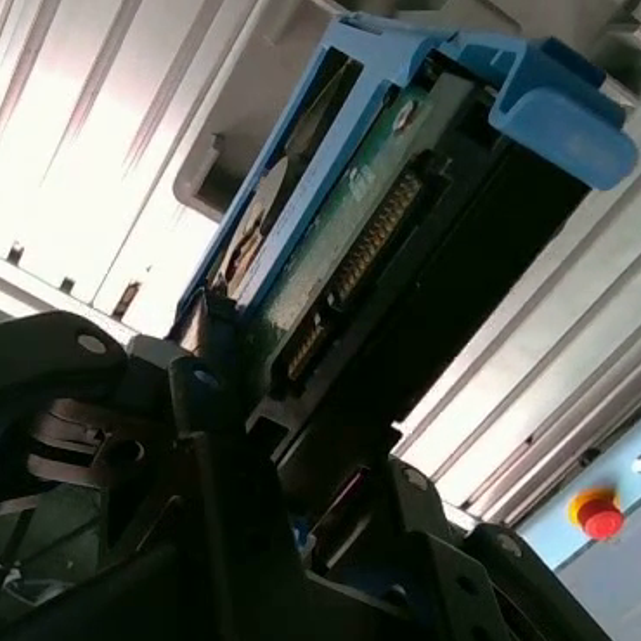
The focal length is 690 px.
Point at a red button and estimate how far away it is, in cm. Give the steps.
Pixel: (600, 517)
Edge pixels: (588, 500), (612, 536)
Size in the image = √((612 - 588)² + (536 - 500)²) = 43 px
Actual size ≈ 3.1 cm
Depth = focal length · actual size / size in the image = 690 · 3.1 / 43 = 49.7 cm
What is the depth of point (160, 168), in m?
0.438
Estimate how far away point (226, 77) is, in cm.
40.8
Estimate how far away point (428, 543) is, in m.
0.101
